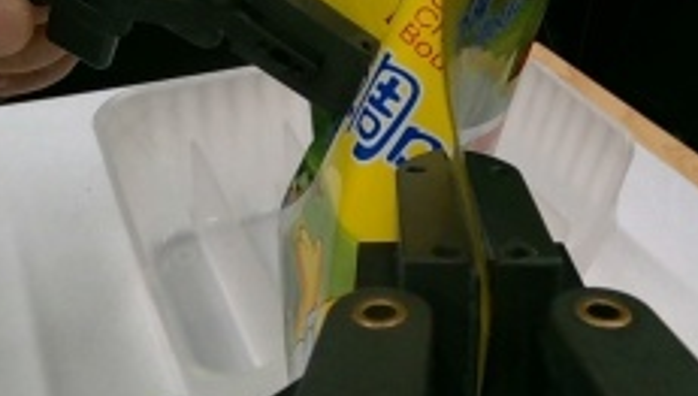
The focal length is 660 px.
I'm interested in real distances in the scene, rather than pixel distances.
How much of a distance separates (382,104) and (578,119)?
0.264 metres

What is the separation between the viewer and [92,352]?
0.314 m

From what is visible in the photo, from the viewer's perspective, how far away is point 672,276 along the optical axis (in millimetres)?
373

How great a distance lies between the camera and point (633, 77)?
1.576 metres

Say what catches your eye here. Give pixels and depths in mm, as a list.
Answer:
- tray (194, 237): 372 mm

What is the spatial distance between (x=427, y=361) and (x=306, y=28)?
114 millimetres

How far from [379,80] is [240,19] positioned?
6.1 cm

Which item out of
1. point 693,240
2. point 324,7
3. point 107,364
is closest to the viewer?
point 324,7

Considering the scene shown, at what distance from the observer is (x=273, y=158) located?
0.373 metres

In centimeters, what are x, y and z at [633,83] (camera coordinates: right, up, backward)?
(71.2, 28.8, -158.3)

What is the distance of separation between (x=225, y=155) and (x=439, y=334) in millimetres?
295

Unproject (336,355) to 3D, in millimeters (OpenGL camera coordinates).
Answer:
(-1, -15, -63)

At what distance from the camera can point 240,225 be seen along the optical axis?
381mm

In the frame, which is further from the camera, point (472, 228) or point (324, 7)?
point (324, 7)

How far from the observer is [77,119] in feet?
1.461

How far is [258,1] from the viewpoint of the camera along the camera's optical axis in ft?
0.518

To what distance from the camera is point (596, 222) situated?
331mm

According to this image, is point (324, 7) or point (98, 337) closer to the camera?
point (324, 7)
